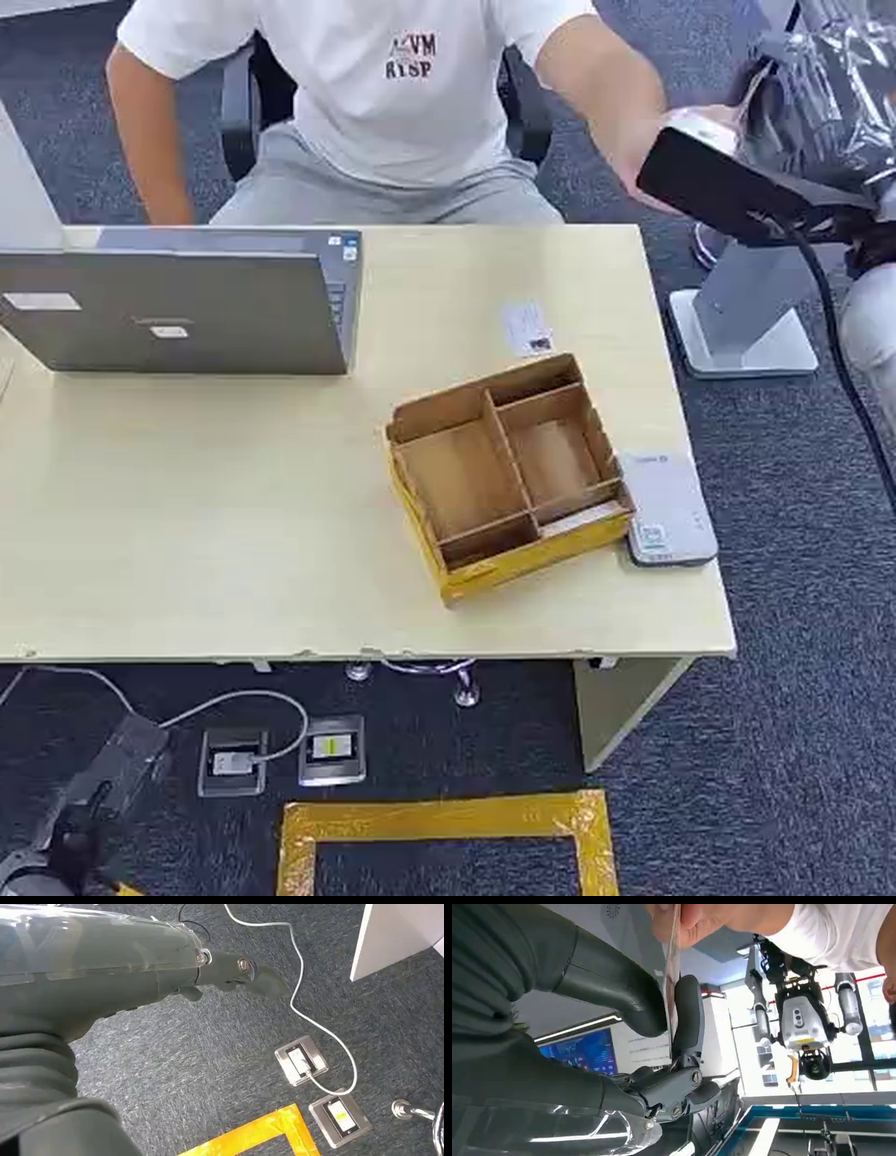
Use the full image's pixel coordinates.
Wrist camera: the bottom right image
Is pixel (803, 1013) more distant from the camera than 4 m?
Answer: no
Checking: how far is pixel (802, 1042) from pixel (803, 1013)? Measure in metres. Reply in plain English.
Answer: A straight line from pixel (802, 1042) to pixel (803, 1013) would be 0.22 m long.
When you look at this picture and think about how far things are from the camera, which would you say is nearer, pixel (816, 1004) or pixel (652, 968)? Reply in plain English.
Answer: Checking pixel (816, 1004) against pixel (652, 968), the one with less depth is pixel (652, 968).
